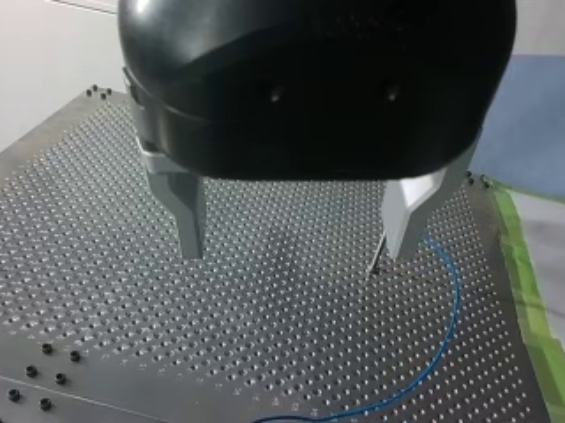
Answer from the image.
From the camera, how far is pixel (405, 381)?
roughly 593 millimeters
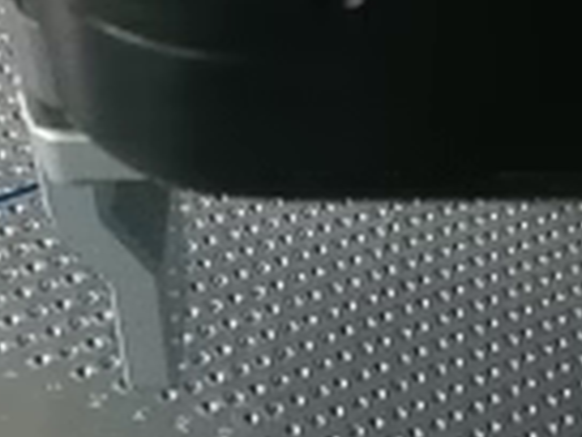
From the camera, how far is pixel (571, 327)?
roughly 720 millimeters
